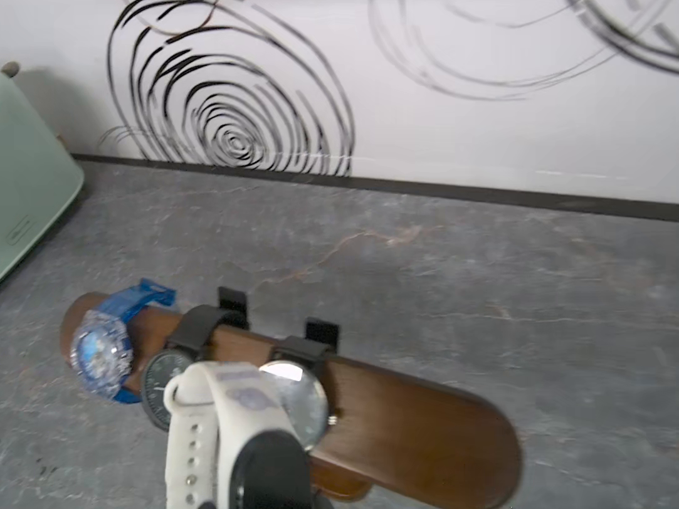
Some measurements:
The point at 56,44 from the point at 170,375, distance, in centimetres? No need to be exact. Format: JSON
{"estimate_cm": 48}
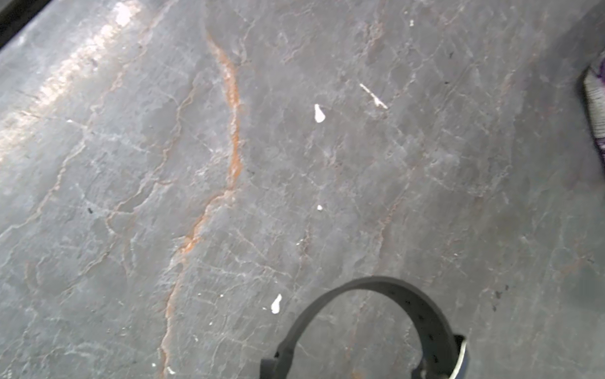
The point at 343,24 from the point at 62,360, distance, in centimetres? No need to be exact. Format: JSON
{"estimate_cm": 25}
